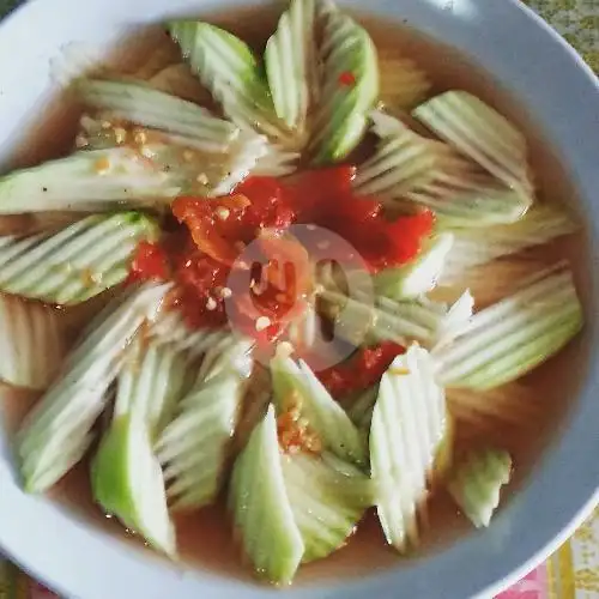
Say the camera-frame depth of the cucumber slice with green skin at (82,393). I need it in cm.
I'd estimate 35.8cm.

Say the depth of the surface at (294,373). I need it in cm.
I'd estimate 36.2cm.

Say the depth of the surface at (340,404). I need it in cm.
I'd estimate 36.6cm.

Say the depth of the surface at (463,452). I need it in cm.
I'd estimate 37.0cm.

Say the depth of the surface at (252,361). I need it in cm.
I'd estimate 36.8cm.

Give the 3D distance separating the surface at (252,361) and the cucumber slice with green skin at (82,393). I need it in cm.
I'd say 4.5cm.

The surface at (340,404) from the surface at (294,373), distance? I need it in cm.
They're about 1.6cm apart.

